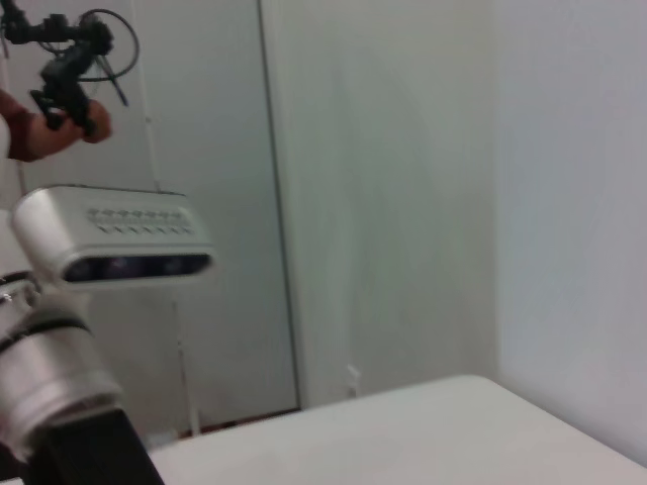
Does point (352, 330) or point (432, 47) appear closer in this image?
point (432, 47)

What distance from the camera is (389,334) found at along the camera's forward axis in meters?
1.46

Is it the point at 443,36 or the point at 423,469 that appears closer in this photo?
the point at 423,469

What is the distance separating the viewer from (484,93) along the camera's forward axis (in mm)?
986

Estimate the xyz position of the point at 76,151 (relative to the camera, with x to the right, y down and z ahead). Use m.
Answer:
(-0.794, -0.292, 1.931)

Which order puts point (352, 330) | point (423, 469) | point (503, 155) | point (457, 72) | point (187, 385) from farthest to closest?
point (187, 385) > point (352, 330) > point (457, 72) > point (503, 155) > point (423, 469)

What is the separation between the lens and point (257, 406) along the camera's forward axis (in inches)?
88.31

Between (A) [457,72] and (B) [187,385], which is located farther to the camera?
(B) [187,385]

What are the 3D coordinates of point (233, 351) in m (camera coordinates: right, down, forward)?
(-0.346, 0.380, 2.176)

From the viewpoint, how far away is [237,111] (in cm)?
199.2

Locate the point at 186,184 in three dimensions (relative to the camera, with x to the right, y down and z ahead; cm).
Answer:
(-47.2, -19.6, 201.3)

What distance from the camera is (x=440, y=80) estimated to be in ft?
3.63

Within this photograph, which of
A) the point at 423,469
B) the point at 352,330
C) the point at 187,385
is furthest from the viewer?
the point at 187,385

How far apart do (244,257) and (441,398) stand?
1.47 m

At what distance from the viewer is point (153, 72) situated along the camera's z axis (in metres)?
1.92

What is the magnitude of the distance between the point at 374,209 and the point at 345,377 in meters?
0.60

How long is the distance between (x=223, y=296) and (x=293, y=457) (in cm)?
156.2

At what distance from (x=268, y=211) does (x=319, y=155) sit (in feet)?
1.50

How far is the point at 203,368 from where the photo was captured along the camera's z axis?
2170mm

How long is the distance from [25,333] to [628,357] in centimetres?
49.1

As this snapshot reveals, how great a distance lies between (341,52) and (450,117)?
49.1 cm

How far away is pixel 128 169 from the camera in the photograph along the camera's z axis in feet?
6.47

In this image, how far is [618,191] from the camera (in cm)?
53.9
